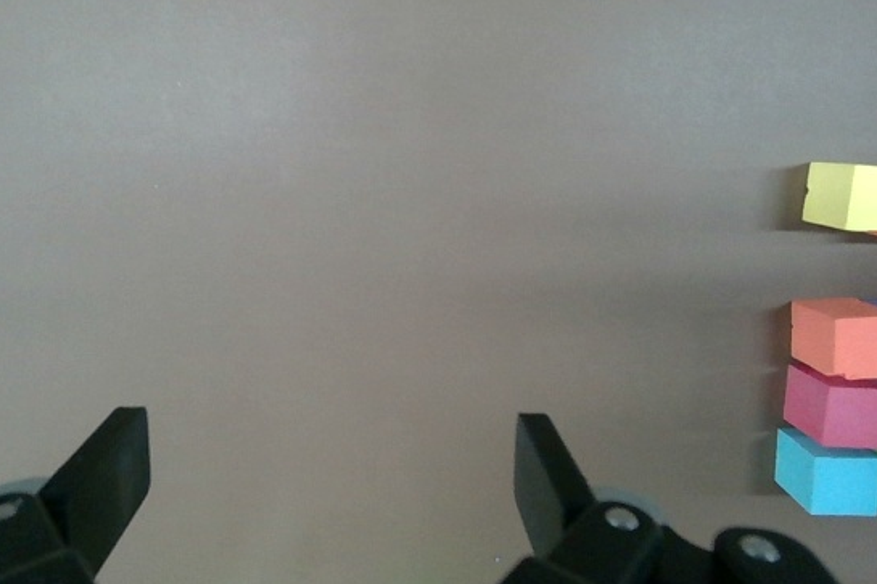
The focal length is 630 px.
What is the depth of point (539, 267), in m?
0.64
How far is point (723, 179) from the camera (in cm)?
61.9
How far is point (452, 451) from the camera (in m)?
0.66
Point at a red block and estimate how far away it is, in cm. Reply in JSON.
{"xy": [834, 409], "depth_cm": 58.2}
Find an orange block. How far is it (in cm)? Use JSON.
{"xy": [837, 332], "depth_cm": 57.1}
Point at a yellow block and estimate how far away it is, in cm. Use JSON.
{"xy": [844, 192], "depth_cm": 55.9}
